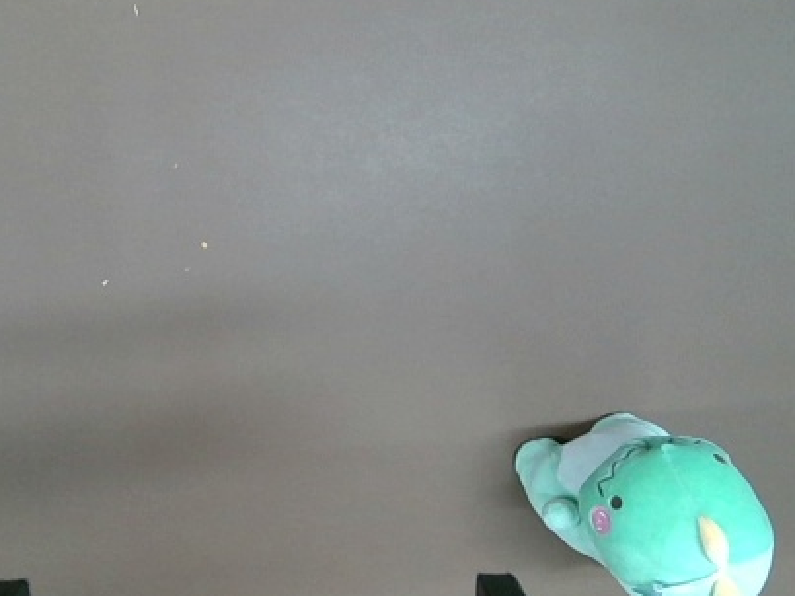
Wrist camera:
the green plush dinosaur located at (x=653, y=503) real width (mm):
98
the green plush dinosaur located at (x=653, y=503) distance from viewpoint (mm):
436
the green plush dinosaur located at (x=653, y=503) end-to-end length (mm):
153
